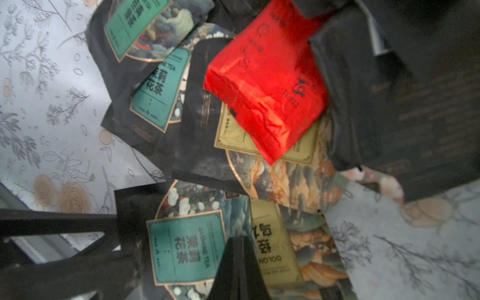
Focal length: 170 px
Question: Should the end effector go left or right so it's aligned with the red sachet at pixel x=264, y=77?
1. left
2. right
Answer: 2. right

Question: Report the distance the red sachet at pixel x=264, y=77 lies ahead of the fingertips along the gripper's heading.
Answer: 1.6 cm.

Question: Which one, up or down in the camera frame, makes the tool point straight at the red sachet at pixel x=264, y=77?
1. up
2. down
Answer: 1. up

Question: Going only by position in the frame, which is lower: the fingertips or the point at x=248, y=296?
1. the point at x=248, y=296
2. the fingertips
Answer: 1. the point at x=248, y=296

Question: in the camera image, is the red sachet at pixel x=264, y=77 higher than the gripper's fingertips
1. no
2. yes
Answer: 2. yes

